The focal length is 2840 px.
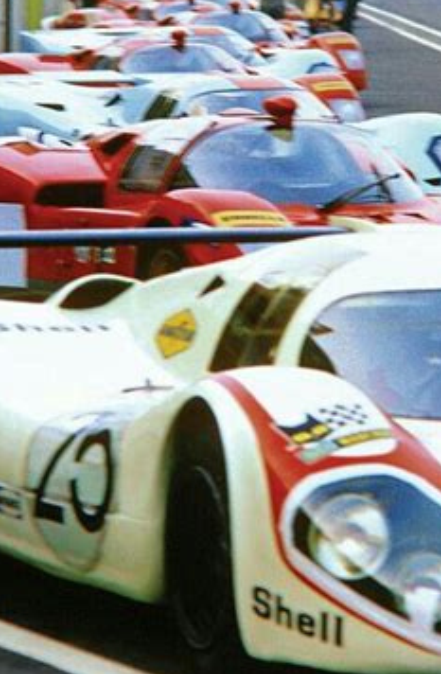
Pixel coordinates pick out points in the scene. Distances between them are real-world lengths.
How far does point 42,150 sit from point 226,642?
30.5 ft

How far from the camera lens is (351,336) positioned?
737 centimetres

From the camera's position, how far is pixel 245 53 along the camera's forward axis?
85.4 feet

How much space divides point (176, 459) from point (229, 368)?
2.72 feet

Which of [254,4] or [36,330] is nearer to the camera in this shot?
[36,330]

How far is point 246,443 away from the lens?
676cm

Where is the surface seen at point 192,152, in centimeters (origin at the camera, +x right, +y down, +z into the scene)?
(-14, -94, 1444)

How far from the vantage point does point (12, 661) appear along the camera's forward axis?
7141 mm

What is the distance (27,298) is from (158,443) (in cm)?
753

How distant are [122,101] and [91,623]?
12961 mm

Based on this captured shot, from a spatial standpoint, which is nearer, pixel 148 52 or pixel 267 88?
pixel 267 88

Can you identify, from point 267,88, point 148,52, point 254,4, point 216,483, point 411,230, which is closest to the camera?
point 216,483

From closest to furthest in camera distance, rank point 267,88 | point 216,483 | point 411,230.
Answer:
point 216,483, point 411,230, point 267,88

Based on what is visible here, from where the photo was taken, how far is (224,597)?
6.74 metres

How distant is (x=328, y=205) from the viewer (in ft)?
45.0

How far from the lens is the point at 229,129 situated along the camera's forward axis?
14539 mm

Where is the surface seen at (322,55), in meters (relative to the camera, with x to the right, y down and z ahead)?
(0.97, -2.66, 26.81)

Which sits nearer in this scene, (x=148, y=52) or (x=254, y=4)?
(x=148, y=52)

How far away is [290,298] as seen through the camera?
7.65m

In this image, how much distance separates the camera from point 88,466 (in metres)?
7.46

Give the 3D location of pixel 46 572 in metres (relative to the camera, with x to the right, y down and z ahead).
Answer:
(-0.50, 0.67, 8.18)

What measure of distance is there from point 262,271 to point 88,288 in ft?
4.70

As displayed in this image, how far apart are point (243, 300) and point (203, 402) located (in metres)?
0.93
